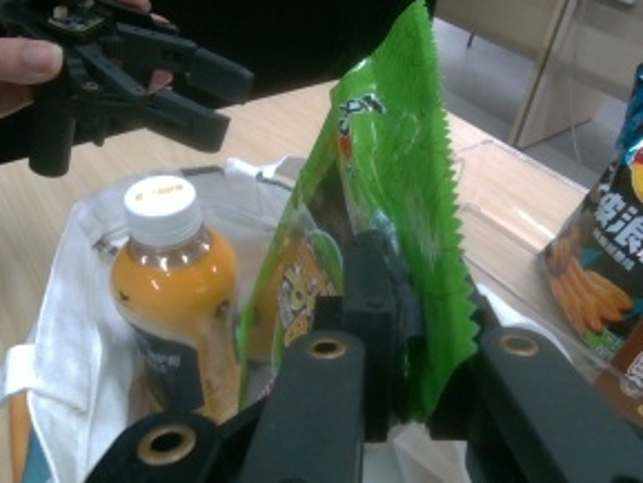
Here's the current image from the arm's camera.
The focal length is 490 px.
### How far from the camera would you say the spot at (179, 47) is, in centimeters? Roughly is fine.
31 centimeters

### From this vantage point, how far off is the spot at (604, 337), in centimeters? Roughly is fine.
32 centimeters

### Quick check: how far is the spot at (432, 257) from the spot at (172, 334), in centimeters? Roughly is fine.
18 centimeters

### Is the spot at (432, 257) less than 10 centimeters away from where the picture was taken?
Yes

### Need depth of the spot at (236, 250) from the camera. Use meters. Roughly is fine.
0.34 meters

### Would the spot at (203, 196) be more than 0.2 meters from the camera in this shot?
Yes

